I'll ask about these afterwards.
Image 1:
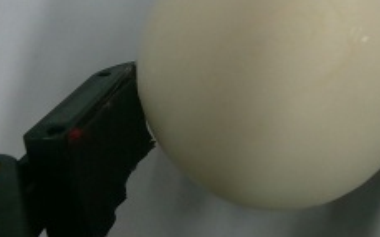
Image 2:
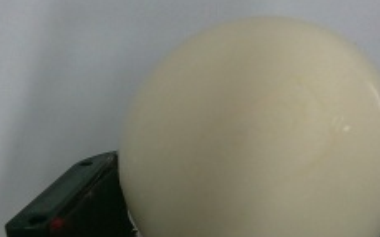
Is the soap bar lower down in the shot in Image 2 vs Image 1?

Yes

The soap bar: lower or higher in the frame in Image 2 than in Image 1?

Lower

